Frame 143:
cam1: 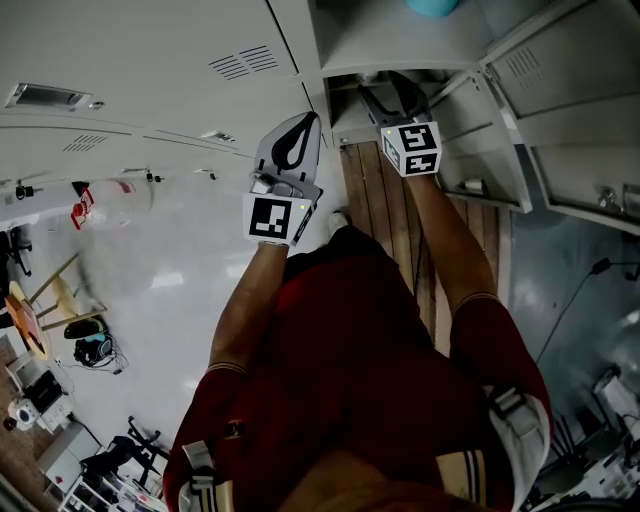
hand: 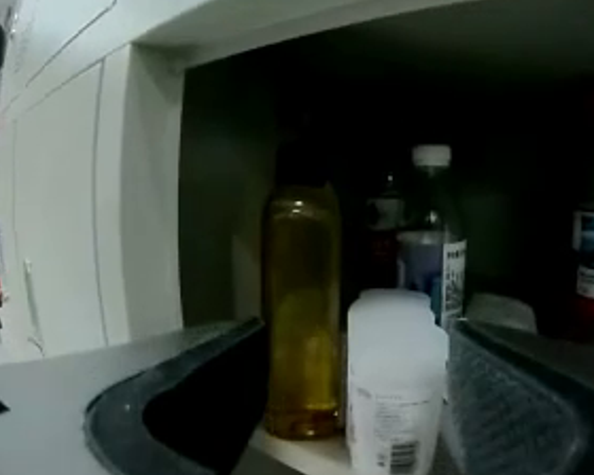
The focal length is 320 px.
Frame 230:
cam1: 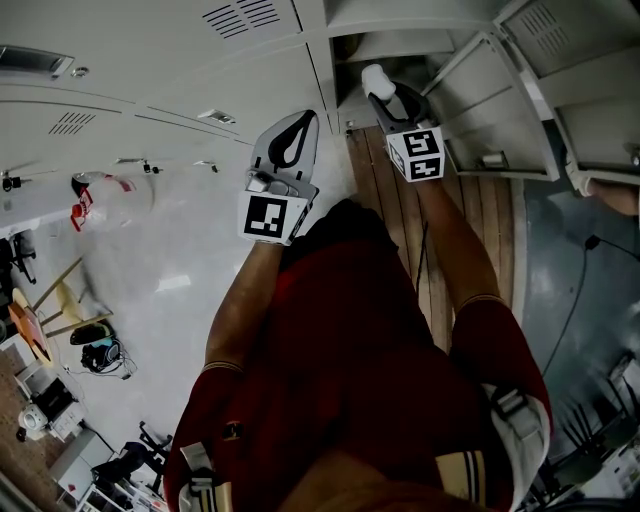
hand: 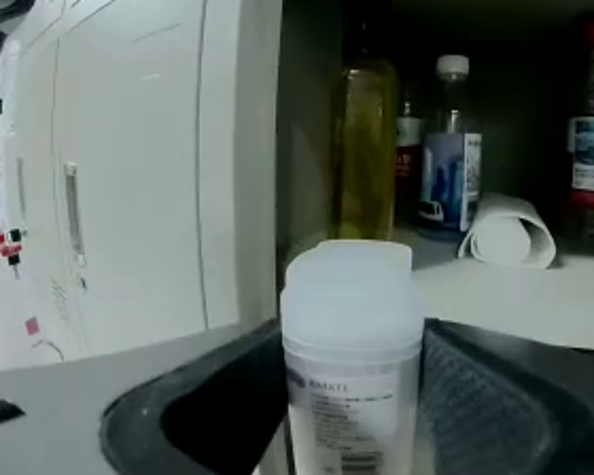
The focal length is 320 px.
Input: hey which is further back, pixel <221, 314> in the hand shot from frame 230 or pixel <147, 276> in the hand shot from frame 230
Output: Pixel <147, 276> in the hand shot from frame 230.
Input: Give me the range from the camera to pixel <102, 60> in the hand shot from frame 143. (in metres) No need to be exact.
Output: About 0.14 meters.
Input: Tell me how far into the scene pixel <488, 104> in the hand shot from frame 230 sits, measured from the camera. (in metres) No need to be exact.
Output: About 0.37 meters.
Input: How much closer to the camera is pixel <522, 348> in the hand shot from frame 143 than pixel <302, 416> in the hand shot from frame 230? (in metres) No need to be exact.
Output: 0.03 meters.
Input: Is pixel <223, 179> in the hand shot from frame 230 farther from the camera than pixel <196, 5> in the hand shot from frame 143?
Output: Yes.
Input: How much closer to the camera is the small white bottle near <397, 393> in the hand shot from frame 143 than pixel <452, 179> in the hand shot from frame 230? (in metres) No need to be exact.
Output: 0.14 meters.
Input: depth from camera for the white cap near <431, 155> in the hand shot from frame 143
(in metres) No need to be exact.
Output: About 0.22 meters.
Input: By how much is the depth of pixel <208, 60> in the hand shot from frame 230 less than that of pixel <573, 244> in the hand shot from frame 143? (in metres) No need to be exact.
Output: 0.05 meters.
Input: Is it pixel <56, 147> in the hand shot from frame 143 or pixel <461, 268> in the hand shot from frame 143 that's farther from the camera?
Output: Pixel <461, 268> in the hand shot from frame 143.
